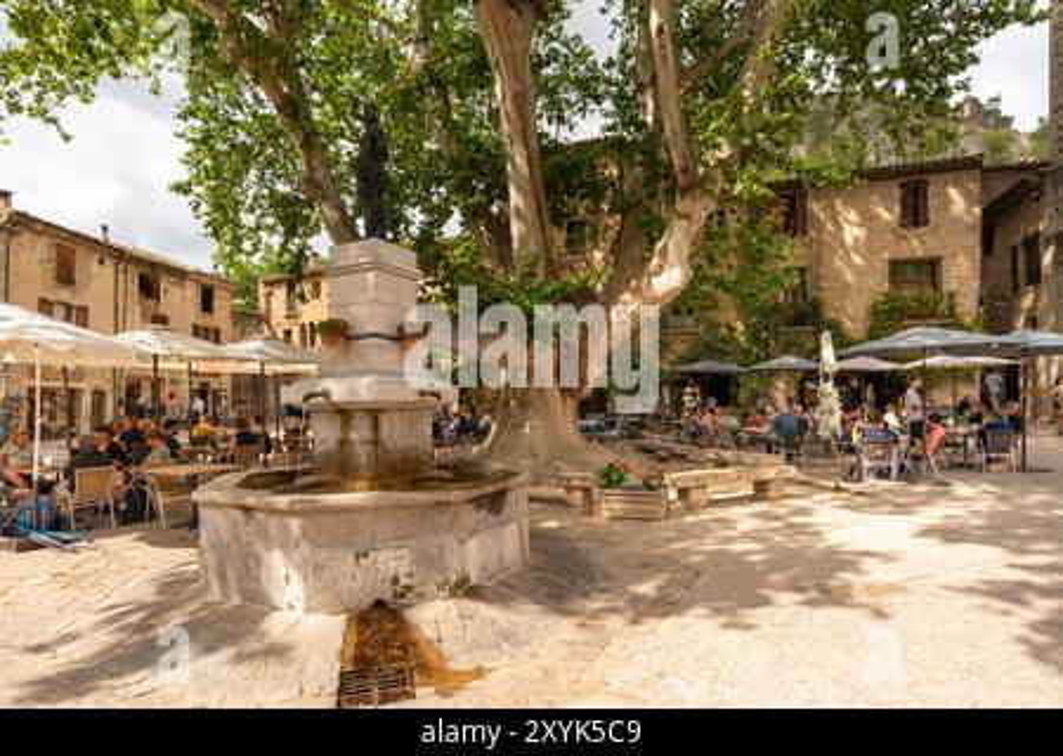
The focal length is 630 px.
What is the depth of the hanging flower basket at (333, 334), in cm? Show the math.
Endpoints: (315, 329), (348, 329)
True size ≈ 34.8 cm
Size in the image = 348 − 315 = 33 px
Distance from the camera = focal length × true size / size in the image = 630 × 34.8 / 33 = 664.4 cm
